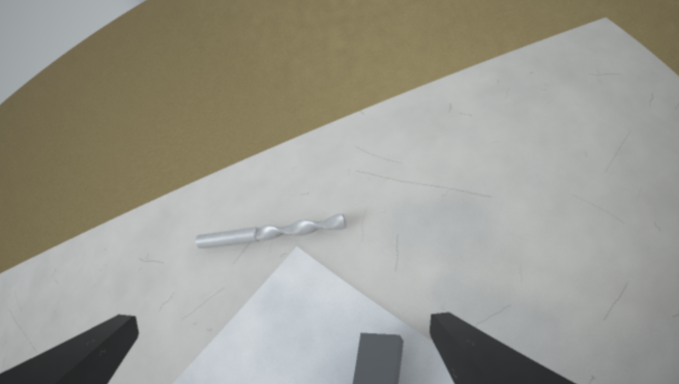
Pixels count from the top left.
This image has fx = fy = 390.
**Question:** what is distance of the block at (376, 377) to the camera
(in cm)
**Answer:** 17.2 centimetres.

**Question:** Which one is closer up, the spot at pixel (473, 98) or the spot at pixel (551, 7)?
**Answer:** The spot at pixel (473, 98).

**Question:** Is the spot at pixel (155, 296) in excess of 40 centimetres from the lens? Reply YES or NO.
**Answer:** NO.

**Question:** Could you estimate how far the spot at pixel (256, 62) is from the camera in cm?
**Answer:** 205.3 centimetres.

**Question:** Could you estimate how far the spot at pixel (529, 234) is from the camera in cm?
**Answer:** 20.4 centimetres.

**Question:** What's the depth to the spot at pixel (574, 62) in cm?
**Answer:** 26.3 centimetres.

**Question:** What's the distance to the spot at pixel (373, 218) from the camera position in cm?
**Answer:** 24.1 centimetres.

